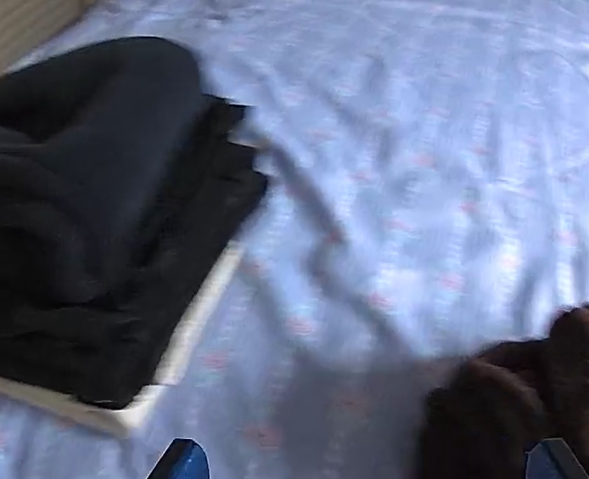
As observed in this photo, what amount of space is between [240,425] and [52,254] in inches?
6.78

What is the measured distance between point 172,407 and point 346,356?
0.132 meters

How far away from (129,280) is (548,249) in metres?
0.360

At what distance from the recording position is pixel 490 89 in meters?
0.597

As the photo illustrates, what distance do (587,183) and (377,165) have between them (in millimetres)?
234

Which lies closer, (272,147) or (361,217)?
(361,217)

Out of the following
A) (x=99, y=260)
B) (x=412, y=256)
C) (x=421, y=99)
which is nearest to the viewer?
(x=99, y=260)

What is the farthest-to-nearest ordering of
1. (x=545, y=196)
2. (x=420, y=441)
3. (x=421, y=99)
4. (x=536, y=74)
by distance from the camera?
(x=536, y=74), (x=421, y=99), (x=545, y=196), (x=420, y=441)

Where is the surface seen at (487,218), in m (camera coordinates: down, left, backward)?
(-0.022, -0.177, -0.460)

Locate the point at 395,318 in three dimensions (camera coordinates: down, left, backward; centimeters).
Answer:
(6.0, -7.7, -39.0)

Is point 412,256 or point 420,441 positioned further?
point 412,256

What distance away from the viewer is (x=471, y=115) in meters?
0.556

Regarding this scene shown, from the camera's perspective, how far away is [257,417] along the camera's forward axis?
34.4 cm

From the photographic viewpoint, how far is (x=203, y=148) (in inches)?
14.64

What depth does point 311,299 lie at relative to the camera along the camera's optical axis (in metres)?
0.401

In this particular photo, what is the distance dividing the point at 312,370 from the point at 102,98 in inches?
9.12

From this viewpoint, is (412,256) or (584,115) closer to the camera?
(412,256)

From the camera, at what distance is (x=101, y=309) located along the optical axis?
28.7 cm

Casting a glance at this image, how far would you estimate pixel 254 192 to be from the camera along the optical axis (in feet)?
1.346

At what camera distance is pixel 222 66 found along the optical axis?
0.598 metres

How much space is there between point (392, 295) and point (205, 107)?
20.4cm

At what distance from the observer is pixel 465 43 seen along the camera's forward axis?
0.673m

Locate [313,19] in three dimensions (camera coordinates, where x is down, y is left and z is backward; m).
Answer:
(-0.314, -0.019, -0.696)
